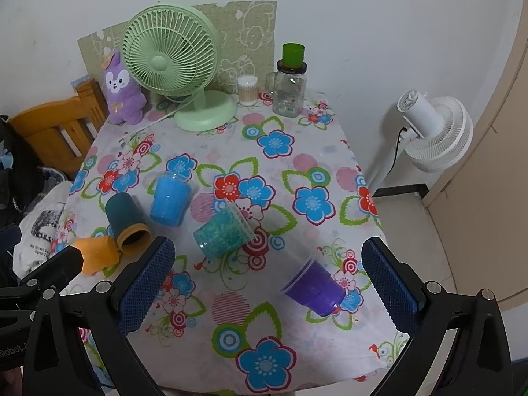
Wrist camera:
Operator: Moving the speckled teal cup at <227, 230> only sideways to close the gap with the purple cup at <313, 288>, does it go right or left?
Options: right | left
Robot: right
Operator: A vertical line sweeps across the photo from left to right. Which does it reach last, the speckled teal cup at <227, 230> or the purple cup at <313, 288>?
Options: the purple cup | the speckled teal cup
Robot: the purple cup
